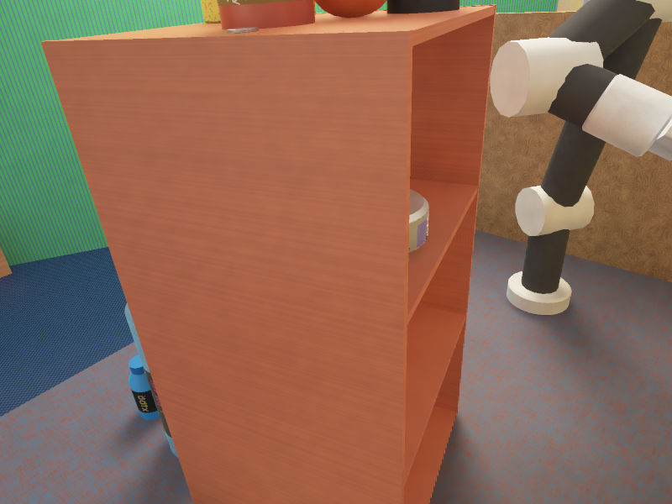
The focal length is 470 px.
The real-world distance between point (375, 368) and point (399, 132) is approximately seventeen centimetres.
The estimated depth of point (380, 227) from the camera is twenty-eight centimetres.
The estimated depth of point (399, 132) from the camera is twenty-five centimetres.
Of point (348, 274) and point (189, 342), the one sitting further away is point (189, 342).
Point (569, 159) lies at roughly seventy-two centimetres from the camera.
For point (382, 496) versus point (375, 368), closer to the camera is point (375, 368).
